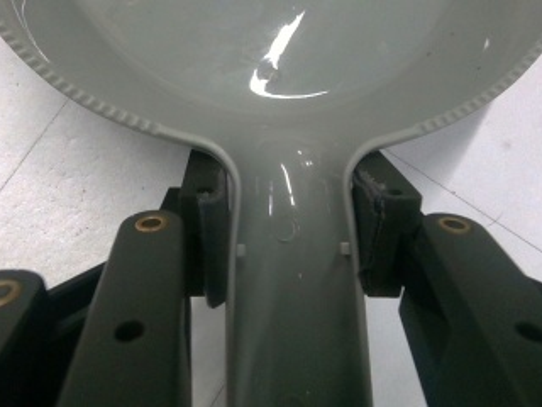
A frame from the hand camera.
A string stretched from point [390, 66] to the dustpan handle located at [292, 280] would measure 2.9 inches.
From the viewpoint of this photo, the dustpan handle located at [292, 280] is 3.4 inches away.
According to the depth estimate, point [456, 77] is 4.1 inches from the camera.
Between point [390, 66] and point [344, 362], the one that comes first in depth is point [344, 362].
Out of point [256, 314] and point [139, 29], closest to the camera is point [256, 314].
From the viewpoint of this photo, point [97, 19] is 4.2 inches away.
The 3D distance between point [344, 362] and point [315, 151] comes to 2.1 inches.
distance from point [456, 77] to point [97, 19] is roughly 4.2 inches
